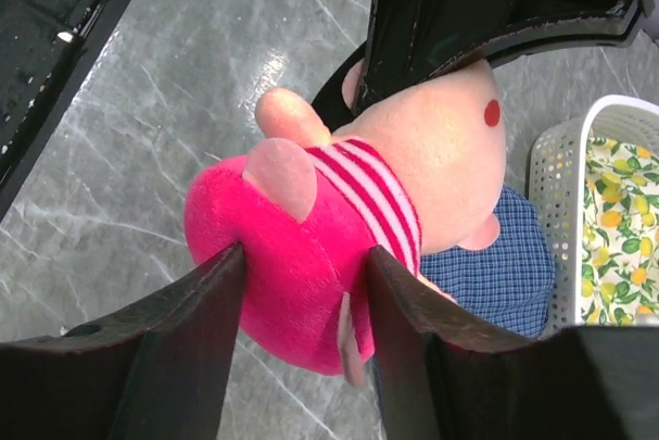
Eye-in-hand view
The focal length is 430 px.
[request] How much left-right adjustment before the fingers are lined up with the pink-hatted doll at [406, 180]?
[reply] right: 1.5 inches
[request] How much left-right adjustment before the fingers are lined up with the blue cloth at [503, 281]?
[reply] right: 7.7 inches
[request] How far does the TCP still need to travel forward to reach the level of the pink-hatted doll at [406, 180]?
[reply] approx. 1.3 inches
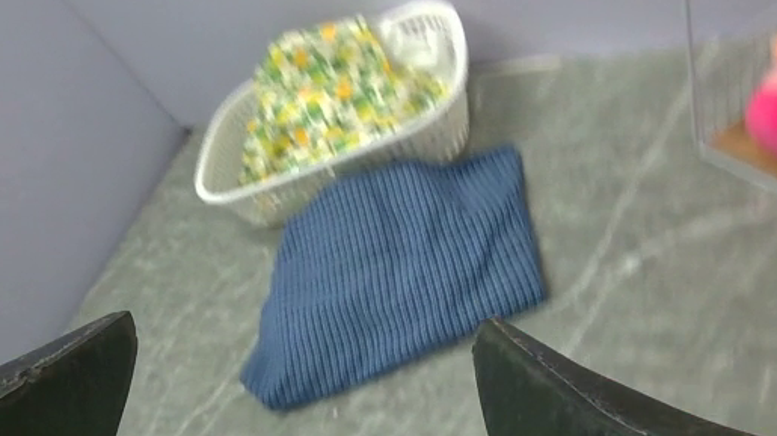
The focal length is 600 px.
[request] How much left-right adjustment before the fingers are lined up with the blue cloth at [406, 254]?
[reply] right: 3.2 inches
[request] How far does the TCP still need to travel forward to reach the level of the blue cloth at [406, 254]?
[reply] approx. 11.0 inches
